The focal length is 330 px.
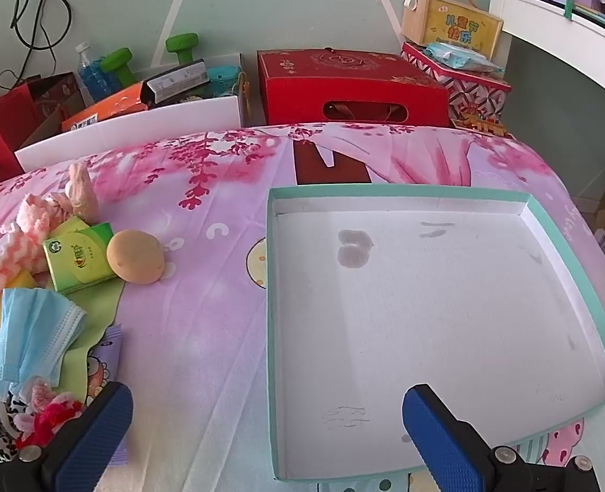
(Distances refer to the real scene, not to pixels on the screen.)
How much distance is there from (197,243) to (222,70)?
1.617 feet

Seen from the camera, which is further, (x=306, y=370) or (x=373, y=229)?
(x=373, y=229)

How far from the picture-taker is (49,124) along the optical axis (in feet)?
1.623

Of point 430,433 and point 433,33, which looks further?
point 433,33

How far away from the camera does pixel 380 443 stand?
0.167 metres

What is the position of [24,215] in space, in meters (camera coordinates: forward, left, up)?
(0.228, 0.264, 0.040)

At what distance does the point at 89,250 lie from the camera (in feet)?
0.745

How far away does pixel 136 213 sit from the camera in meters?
0.309

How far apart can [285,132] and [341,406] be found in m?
0.347

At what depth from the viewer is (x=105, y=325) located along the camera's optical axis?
208 mm

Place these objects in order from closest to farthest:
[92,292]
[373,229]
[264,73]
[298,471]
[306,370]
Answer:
[298,471], [306,370], [92,292], [373,229], [264,73]

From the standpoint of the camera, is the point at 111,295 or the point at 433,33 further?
the point at 433,33

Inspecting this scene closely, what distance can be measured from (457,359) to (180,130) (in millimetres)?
455

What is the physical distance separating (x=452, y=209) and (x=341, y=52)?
510mm

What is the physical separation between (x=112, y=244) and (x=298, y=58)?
0.529 meters

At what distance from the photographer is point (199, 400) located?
183 millimetres

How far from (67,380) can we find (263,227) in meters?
0.209

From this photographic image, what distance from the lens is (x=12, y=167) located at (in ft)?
1.342

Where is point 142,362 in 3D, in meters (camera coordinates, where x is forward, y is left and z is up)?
(0.197, 0.111, -0.080)

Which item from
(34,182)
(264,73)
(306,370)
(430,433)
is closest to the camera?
(430,433)

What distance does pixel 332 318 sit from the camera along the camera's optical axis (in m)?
0.228

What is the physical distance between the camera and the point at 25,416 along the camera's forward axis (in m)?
0.125

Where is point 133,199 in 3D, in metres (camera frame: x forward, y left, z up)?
(0.325, 0.185, 0.057)
